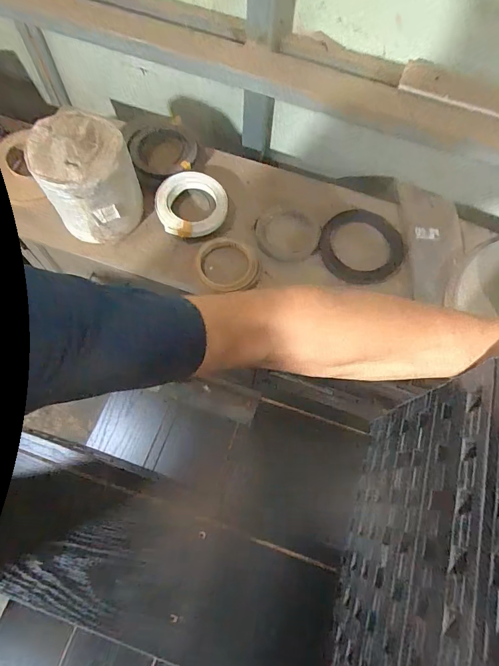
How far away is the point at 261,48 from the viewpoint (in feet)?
2.67

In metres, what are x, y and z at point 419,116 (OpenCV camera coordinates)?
(0.337, -0.430, 0.775)

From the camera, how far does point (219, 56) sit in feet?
2.66

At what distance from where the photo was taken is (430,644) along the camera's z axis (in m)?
0.26

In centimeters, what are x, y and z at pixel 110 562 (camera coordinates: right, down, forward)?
(-17.2, 28.4, 48.4)

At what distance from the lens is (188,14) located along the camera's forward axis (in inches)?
31.77

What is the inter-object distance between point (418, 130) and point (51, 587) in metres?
0.98

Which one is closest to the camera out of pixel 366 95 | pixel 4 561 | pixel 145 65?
pixel 4 561

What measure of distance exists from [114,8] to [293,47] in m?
0.38

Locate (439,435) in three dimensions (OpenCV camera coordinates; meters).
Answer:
(0.165, 0.089, 0.339)

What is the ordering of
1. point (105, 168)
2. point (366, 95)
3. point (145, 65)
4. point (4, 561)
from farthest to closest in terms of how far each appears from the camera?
point (145, 65) → point (366, 95) → point (105, 168) → point (4, 561)

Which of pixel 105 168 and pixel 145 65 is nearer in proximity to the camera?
pixel 105 168

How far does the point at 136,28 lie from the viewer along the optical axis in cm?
80.4

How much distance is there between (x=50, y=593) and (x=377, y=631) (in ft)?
1.24

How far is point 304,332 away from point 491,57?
886 mm

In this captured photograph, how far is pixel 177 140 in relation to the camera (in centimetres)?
95.6

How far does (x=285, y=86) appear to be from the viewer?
2.605 ft

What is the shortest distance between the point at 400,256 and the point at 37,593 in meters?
0.89

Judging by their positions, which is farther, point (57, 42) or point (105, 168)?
point (57, 42)

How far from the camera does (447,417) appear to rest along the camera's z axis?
1.106ft

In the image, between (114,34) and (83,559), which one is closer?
(83,559)

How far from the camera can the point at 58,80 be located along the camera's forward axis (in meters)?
1.15

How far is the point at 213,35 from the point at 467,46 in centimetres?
53.3
